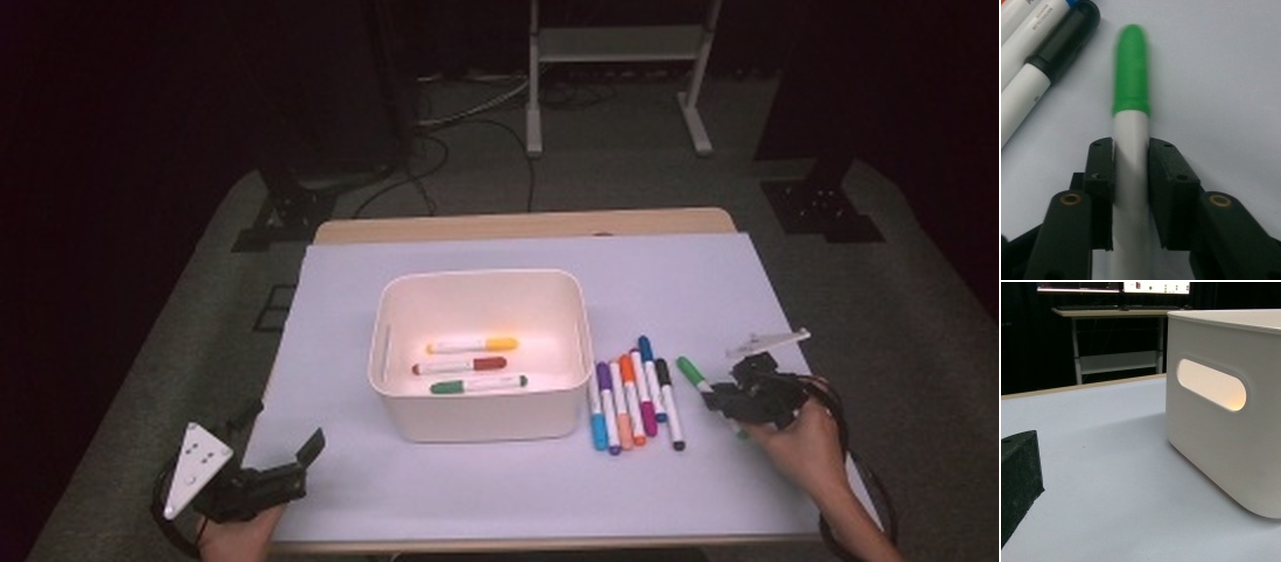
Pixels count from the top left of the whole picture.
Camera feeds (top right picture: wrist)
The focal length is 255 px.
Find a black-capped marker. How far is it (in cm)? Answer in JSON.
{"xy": [1003, 110], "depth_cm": 11.0}
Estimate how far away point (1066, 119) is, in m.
0.12
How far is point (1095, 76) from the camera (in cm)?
12.9
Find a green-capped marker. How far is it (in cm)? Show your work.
Position in the image: (1132, 75)
Opposite edges: (1114, 70), (1147, 70)
Span in the image = 1147 − 1114 = 33 px
Real span ≈ 1.3 cm
Distance = focal length × real span / span in the image = 255 × 1.3 / 33 = 10.0 cm
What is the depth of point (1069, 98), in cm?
12.5
